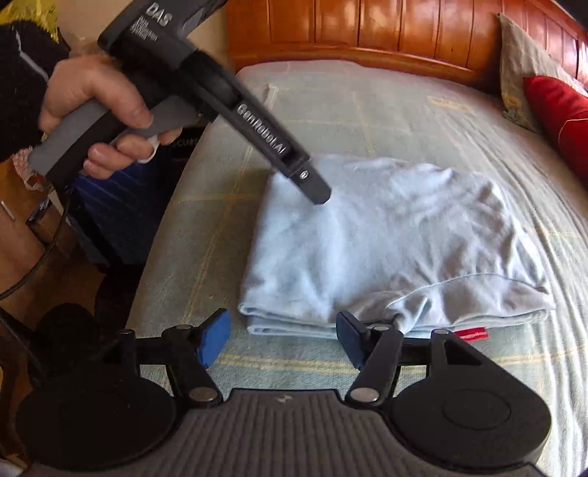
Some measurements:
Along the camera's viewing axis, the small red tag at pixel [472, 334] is 0.164 m out.
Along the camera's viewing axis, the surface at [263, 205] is 0.209 m out.
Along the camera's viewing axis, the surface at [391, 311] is 0.161 m out.
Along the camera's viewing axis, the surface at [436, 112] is 0.426 m out.
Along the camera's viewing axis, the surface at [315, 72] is 0.534 m out.
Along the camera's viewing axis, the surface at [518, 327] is 0.169 m out.
